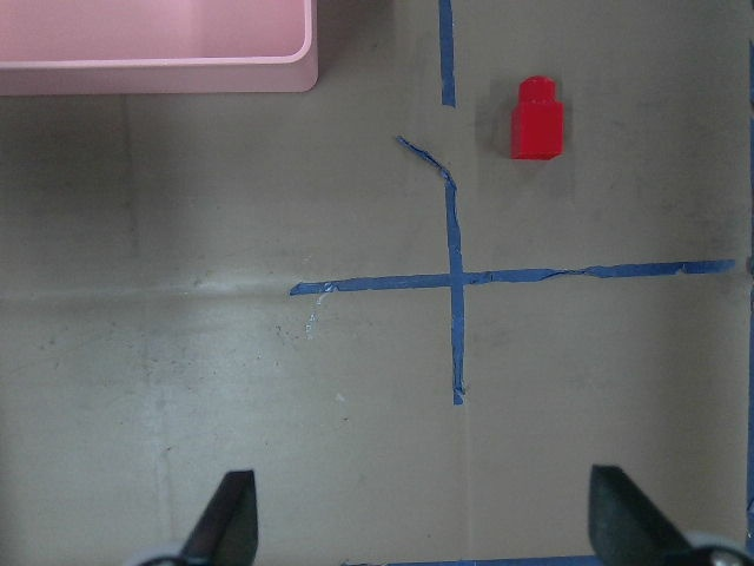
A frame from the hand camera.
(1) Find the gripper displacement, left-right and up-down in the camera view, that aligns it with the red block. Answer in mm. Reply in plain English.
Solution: Approximately 101 mm right and 151 mm up.
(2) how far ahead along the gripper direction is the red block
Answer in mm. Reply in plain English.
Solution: Roughly 251 mm ahead of the tips.
